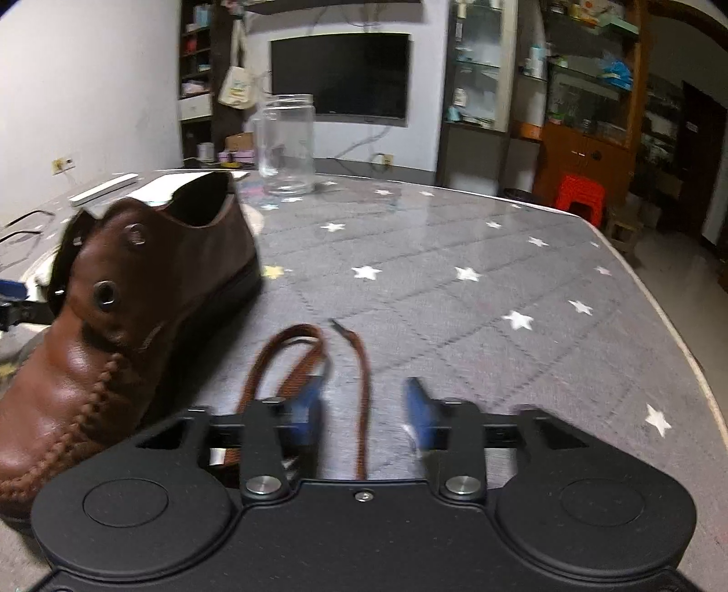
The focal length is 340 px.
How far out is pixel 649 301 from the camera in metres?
0.27

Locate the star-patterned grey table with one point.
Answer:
(455,292)

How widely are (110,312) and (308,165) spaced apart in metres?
0.38

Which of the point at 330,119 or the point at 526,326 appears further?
the point at 330,119

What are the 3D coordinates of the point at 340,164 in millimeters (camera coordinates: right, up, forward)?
(-166, 964, 2217)

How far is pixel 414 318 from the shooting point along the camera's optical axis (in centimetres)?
22.8

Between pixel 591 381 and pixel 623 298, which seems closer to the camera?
pixel 591 381

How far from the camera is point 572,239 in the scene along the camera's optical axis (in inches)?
14.95

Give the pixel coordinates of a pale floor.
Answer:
[669, 260]

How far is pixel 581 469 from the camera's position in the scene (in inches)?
2.05

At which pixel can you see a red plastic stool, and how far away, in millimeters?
(580, 196), 1681 millimeters

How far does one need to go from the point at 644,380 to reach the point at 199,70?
283.5 centimetres

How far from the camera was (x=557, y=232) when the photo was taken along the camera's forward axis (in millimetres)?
395

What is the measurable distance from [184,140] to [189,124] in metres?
0.14

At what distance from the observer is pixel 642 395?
0.542ft

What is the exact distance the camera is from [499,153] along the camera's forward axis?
1.80 meters

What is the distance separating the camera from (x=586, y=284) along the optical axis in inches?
11.20

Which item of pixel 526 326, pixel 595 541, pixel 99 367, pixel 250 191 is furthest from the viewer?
pixel 250 191

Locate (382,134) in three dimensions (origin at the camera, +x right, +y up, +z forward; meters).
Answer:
(0.128, 1.167, 2.132)

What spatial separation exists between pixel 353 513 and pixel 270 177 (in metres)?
0.45
